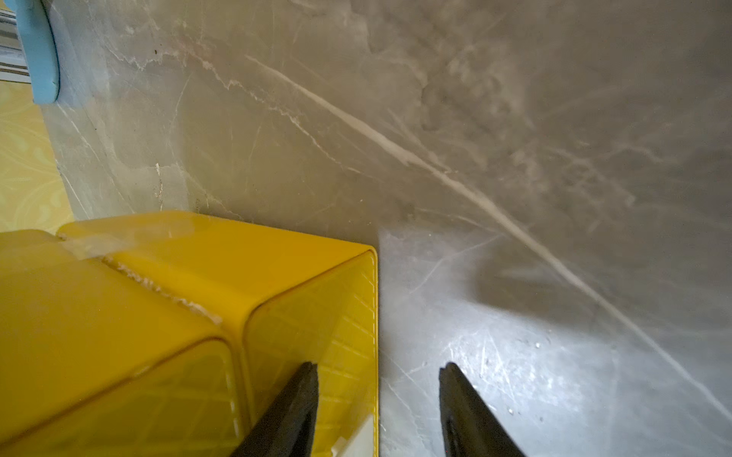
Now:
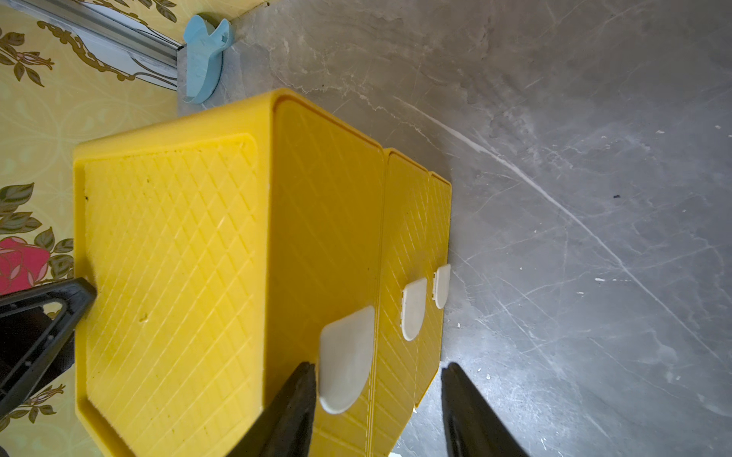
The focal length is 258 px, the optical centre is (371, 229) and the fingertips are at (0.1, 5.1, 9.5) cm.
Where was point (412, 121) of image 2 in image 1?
[284, 105]
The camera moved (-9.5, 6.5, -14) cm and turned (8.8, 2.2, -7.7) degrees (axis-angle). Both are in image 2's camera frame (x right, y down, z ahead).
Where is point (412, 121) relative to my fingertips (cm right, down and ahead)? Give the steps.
Same point in image 1: (284, 105)
Lens distortion: small
Without the rotation = (284, 105) rotated by (-8.8, -2.2, 7.7) degrees = (293, 139)
Shift in x = 293 - 412 = -119 px
Pixels from centre = 293 - 371 = -78 px
Depth = (focal length * move right - pixels from centre * move ahead) / shift = (258 * (-9.5) - (-78) * (-14)) / (-119) = (-2451 - 1092) / (-119) = -3543 / (-119) = 29.8 cm
Right of the camera ~ 4.7 cm
Down from the camera ~ -11.6 cm
Offset = (right, down, depth) - fingertips = (4.7, -11.6, 29.8) - (0.1, 5.1, 9.5) = (4.6, -16.7, 20.3) cm
Between the fingers? no
